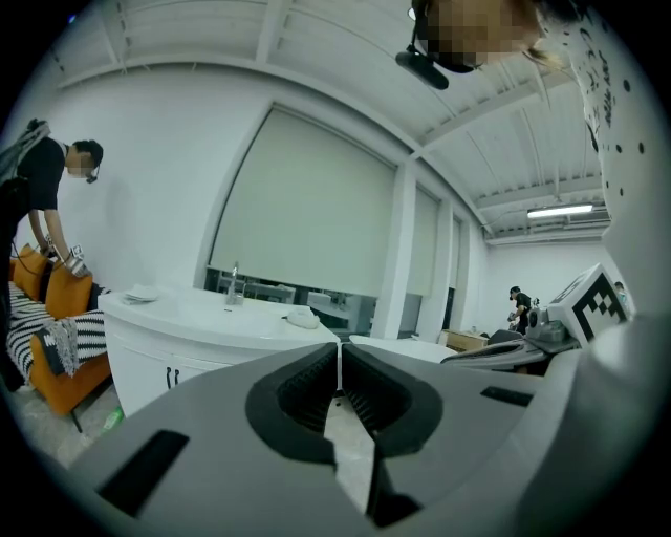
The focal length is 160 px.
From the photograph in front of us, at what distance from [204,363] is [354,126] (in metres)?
2.088

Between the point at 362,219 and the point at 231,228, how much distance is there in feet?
3.733

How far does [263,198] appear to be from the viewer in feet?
3.600

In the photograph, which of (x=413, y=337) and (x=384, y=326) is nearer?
(x=384, y=326)

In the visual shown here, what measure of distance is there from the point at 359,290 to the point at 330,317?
0.703 meters

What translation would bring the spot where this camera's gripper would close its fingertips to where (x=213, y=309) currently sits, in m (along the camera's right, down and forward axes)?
(-0.671, 0.186, 0.603)

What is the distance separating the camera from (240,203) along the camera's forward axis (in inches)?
40.28

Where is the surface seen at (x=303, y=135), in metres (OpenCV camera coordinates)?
(-0.303, -1.216, 1.214)

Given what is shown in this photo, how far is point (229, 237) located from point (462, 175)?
302.7 centimetres

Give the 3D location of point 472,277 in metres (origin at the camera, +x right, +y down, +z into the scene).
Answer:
(2.504, 0.213, 2.370)

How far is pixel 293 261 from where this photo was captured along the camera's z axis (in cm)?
120.9

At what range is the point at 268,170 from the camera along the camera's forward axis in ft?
3.617

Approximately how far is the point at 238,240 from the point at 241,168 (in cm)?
57.9

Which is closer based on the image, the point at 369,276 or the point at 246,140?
the point at 246,140

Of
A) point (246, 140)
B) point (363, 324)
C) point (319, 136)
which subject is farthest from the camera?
point (363, 324)

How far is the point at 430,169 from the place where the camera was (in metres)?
1.789

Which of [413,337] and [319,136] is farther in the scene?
[413,337]

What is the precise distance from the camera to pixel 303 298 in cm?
128.3

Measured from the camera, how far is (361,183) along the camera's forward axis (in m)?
1.489

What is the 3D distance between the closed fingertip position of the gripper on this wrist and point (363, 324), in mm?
1900

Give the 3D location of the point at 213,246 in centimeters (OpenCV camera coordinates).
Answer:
(-86.9, -13.4, 95.2)

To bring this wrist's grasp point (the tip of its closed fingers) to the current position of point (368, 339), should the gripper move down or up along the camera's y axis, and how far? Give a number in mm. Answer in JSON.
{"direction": "down", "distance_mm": 554}

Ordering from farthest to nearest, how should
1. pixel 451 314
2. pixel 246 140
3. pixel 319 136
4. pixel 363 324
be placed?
1. pixel 451 314
2. pixel 363 324
3. pixel 319 136
4. pixel 246 140

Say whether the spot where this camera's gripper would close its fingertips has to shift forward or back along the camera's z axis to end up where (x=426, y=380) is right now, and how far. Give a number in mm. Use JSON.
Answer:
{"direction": "back", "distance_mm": 61}

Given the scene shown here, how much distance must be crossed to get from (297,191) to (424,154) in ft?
5.252

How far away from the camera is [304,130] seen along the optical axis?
121.6cm

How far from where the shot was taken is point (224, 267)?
3.246ft
